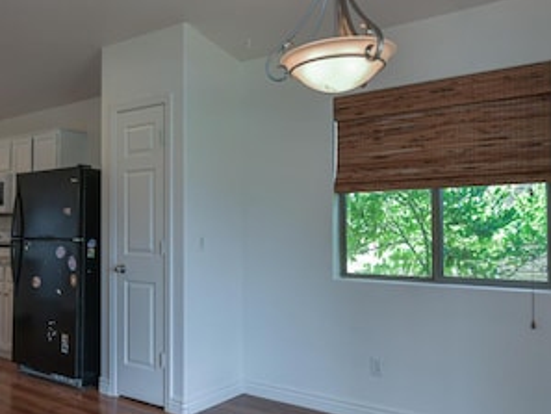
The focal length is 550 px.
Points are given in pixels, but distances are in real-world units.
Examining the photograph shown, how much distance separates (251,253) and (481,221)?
1.55 m

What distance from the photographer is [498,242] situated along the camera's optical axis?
3458 millimetres

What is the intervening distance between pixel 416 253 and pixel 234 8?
1919 millimetres

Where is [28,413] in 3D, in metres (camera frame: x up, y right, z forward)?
(-1.38, -1.65, 3.40)

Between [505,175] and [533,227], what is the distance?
33 centimetres

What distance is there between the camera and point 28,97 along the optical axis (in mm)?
5002

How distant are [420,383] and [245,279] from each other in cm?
138

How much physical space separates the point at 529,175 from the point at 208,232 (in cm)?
194

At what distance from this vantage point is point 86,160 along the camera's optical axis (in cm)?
493

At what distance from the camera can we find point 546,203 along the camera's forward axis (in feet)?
10.9

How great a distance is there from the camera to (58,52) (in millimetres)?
4045

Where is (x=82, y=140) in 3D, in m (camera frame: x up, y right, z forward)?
(0.62, -1.81, 4.89)

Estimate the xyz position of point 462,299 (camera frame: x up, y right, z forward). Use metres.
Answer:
(-0.55, 1.06, 3.45)

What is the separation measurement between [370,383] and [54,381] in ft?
7.97

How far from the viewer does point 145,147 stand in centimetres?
379

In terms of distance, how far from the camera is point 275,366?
402 cm

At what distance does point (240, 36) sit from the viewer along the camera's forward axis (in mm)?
3823

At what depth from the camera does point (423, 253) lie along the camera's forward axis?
12.0ft
